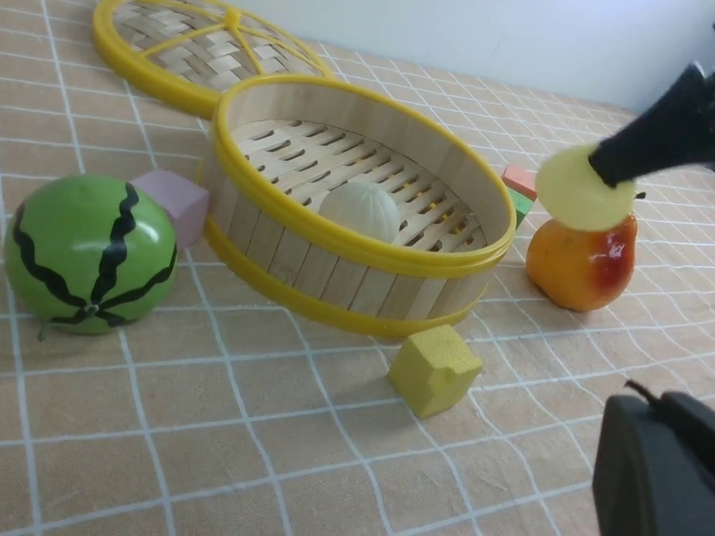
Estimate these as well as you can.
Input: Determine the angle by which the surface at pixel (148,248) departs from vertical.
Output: 38°
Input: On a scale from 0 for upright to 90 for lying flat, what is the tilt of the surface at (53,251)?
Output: 36°
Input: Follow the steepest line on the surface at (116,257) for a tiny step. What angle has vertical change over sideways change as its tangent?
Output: 50°
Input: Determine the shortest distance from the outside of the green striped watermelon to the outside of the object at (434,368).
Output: 5.1 inches
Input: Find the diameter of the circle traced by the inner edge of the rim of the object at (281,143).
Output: 8.5 inches
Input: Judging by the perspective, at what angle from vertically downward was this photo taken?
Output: 56°
